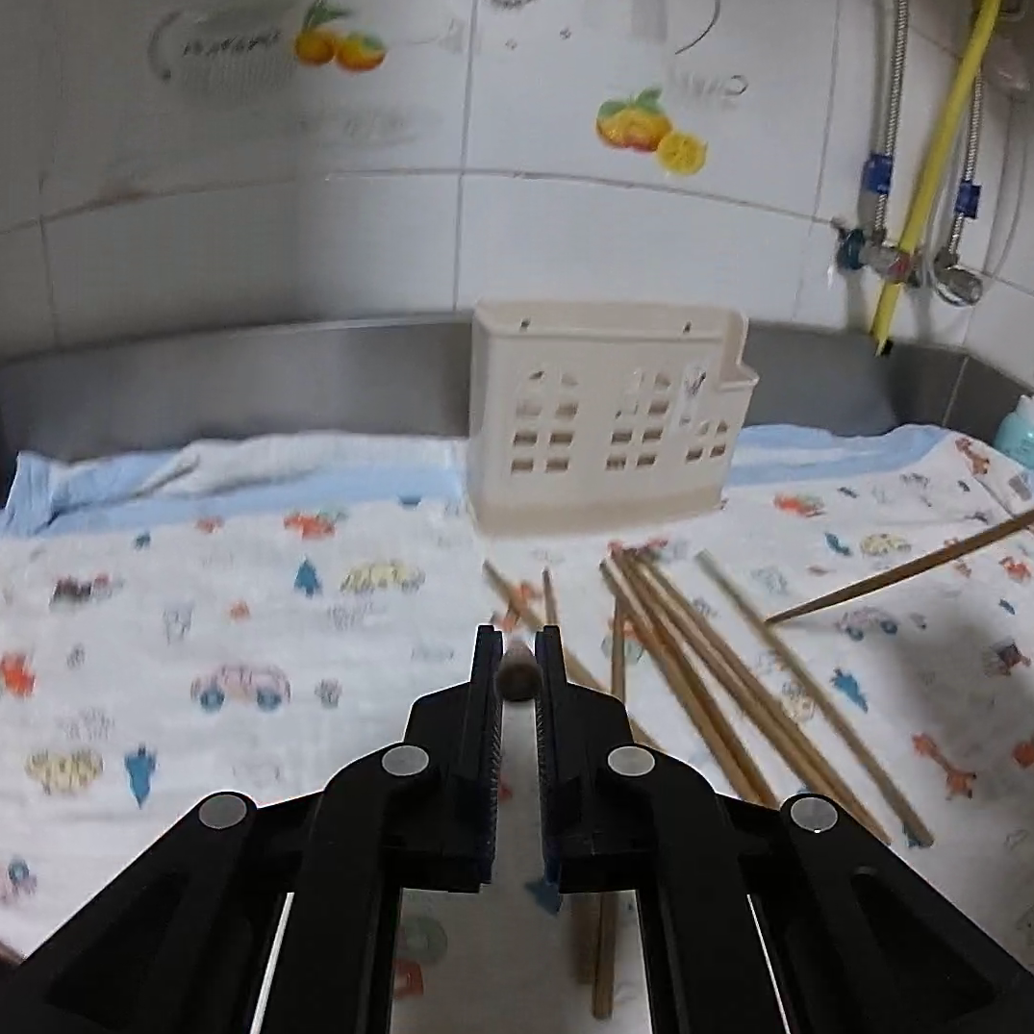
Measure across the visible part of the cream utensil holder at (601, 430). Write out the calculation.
Actual size ≈ 15.6 cm
Edges: (609, 530), (615, 302)
Apparent size = √((615 − 609)² + (530 − 302)²) = 228 px
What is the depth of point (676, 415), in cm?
36.8
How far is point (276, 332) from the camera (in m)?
0.384
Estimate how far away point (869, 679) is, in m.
0.295
